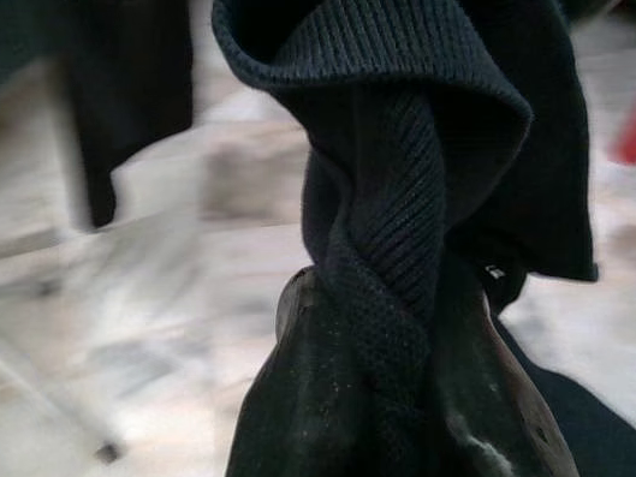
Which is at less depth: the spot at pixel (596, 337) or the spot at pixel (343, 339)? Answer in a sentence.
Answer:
The spot at pixel (343, 339) is closer.
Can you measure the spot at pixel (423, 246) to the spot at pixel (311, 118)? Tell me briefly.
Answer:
approx 23 mm
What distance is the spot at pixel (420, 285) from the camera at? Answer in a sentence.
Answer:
The spot at pixel (420, 285) sits about 61 mm away.
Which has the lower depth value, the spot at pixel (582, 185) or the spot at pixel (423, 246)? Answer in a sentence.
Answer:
It's the spot at pixel (423, 246).
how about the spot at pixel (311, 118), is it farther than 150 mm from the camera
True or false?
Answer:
False
